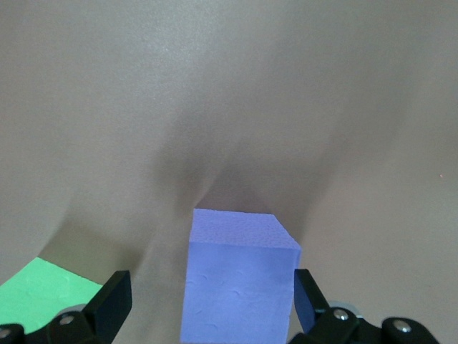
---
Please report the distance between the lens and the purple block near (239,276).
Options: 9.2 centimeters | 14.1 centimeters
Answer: 14.1 centimeters
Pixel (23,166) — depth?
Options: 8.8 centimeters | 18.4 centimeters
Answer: 18.4 centimeters
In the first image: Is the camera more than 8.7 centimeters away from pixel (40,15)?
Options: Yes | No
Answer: Yes
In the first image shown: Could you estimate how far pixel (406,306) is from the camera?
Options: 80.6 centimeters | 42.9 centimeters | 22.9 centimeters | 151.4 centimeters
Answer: 22.9 centimeters
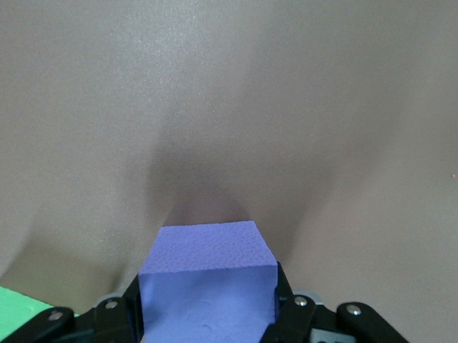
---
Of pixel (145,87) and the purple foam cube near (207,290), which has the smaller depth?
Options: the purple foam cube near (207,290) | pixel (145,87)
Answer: the purple foam cube near (207,290)
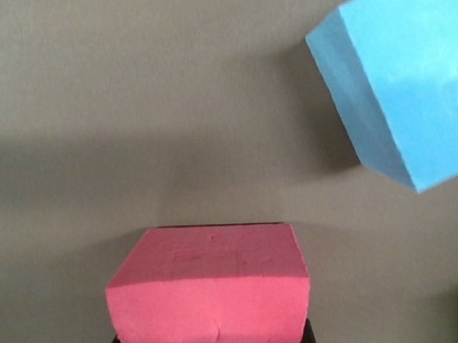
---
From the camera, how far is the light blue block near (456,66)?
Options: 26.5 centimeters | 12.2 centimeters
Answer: 12.2 centimeters
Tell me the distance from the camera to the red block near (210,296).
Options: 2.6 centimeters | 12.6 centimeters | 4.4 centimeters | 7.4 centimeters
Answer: 12.6 centimeters
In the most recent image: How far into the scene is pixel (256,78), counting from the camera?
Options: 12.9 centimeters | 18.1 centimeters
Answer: 18.1 centimeters
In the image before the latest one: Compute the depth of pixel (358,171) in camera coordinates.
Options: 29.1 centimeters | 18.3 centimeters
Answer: 18.3 centimeters
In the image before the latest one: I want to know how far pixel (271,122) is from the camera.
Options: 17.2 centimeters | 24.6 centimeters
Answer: 17.2 centimeters
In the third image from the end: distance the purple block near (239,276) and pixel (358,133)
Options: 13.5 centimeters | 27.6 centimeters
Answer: 13.5 centimeters
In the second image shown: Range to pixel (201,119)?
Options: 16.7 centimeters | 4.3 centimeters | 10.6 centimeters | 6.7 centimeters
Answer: 16.7 centimeters
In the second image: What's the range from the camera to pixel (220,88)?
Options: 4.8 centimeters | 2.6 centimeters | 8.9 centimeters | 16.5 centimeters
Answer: 16.5 centimeters
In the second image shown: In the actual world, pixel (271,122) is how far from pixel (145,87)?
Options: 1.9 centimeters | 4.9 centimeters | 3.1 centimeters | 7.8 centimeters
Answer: 7.8 centimeters
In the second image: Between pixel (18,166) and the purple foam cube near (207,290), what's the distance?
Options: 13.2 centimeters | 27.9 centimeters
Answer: 13.2 centimeters
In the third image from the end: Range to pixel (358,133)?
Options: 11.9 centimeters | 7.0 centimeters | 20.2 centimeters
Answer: 20.2 centimeters
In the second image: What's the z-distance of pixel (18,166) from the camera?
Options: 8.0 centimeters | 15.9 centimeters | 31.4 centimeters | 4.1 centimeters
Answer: 15.9 centimeters
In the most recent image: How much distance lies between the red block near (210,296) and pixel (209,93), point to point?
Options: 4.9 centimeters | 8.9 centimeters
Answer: 8.9 centimeters
